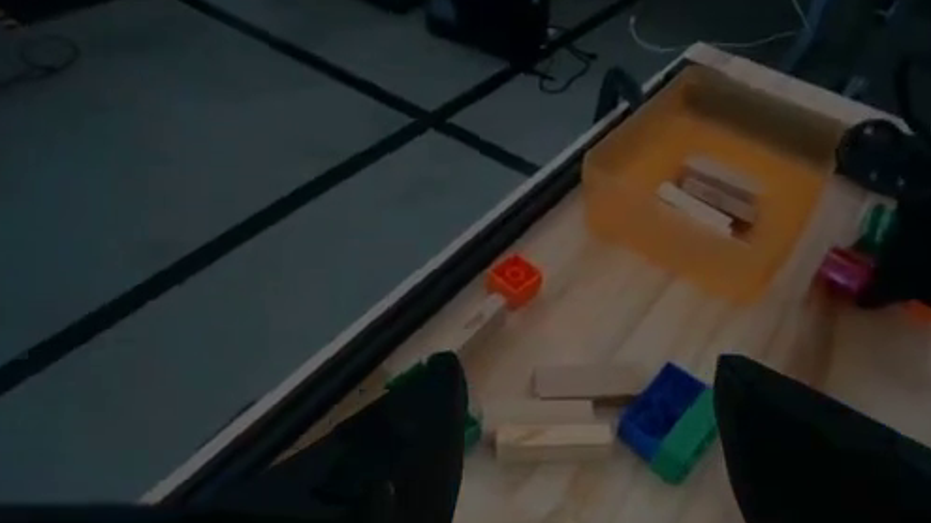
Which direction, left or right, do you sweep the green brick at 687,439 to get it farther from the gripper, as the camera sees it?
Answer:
right
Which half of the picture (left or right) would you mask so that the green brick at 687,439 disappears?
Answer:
right
